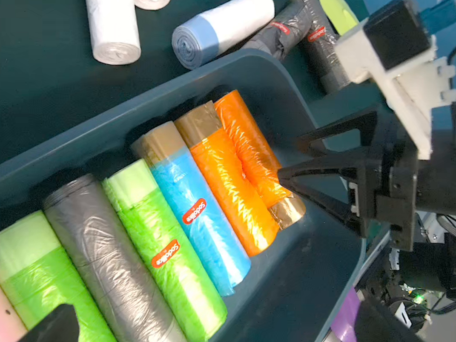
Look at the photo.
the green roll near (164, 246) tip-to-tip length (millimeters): 143
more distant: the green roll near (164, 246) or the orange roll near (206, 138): orange roll
